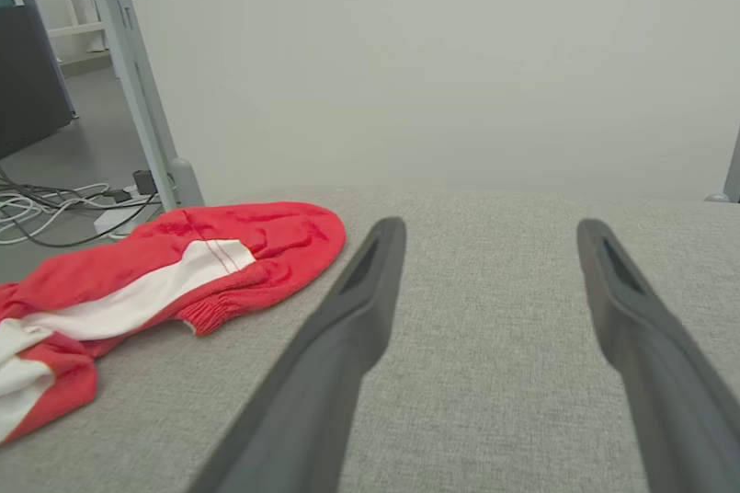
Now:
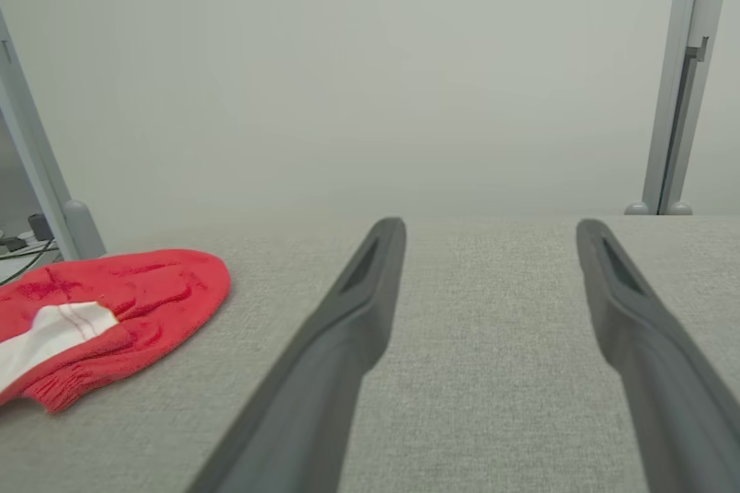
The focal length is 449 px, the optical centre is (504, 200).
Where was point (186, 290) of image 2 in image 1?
[307, 238]
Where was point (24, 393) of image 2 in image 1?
[177, 315]
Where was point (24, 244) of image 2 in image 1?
[129, 196]
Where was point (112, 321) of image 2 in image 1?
[251, 258]
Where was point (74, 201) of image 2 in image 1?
[179, 159]
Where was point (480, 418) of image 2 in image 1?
[593, 373]
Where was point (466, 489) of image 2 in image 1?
[586, 435]
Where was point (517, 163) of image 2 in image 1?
[596, 144]
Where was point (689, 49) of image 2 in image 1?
out of view
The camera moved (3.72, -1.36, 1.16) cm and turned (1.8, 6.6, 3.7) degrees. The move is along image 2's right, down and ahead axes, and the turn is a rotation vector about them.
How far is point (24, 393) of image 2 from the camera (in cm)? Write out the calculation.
Same point in image 1: (177, 315)
Lens distortion: too large to triangulate
Estimated depth ≈ 22.2 cm
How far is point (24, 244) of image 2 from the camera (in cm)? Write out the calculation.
Same point in image 1: (129, 196)
Lens distortion: too large to triangulate
Estimated depth ≈ 99.1 cm
